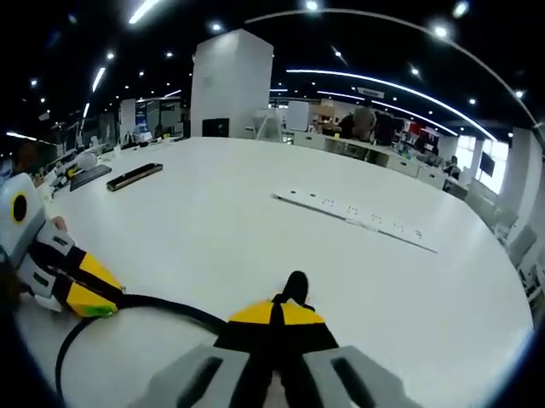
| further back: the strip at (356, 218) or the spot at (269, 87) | spot at (269, 87) |
